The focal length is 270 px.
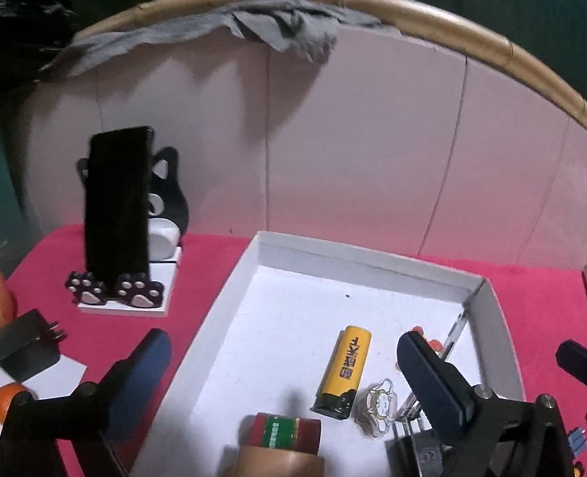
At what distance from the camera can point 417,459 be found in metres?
0.12

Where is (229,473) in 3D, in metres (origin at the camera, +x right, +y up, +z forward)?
(-0.040, -0.150, 0.123)

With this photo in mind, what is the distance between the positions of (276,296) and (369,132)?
0.19 meters

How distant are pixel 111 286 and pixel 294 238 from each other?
0.18 m

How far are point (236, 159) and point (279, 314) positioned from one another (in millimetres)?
162

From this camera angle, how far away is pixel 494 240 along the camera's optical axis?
0.31 metres

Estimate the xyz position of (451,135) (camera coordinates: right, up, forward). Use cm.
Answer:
(16.9, 11.3, 24.4)

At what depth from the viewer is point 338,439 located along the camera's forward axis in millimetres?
149

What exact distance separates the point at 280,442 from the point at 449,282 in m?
0.23

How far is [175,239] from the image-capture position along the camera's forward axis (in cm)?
26.7

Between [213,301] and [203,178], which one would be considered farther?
[203,178]

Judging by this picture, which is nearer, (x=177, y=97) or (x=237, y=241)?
(x=177, y=97)

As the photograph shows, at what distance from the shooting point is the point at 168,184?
24.6 centimetres

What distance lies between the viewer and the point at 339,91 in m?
0.23

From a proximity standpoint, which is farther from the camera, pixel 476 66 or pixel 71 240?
pixel 71 240

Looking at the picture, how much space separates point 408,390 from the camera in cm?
18.1

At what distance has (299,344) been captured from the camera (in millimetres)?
215

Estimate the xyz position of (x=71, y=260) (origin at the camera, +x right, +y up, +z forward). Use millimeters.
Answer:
(-281, -21, 263)

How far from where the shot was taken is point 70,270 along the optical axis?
250 millimetres

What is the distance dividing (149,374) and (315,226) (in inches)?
10.08

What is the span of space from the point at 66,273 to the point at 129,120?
7.73 inches
